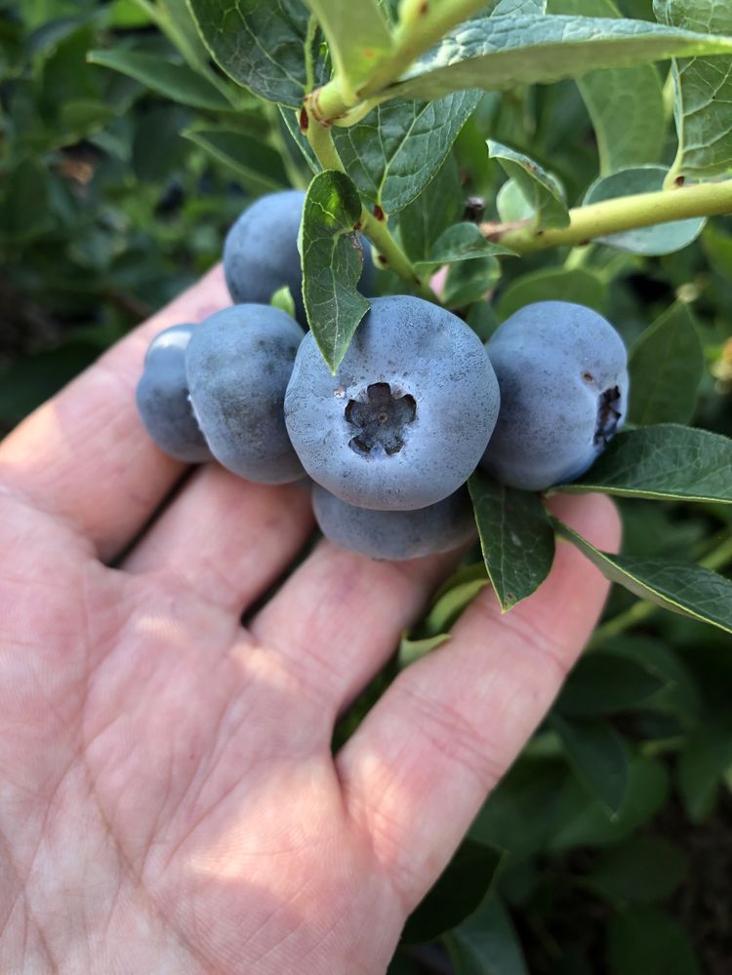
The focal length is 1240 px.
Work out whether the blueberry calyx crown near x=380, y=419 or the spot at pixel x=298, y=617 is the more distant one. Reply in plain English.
My answer is the spot at pixel x=298, y=617.
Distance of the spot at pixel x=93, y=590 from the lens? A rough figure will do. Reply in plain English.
Approximately 20cm.
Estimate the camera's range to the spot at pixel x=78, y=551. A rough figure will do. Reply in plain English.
21cm, roughly.
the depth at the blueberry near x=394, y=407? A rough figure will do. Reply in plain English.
I'd say 14cm.
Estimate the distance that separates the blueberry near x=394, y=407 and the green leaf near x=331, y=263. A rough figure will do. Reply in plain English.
About 2cm apart.
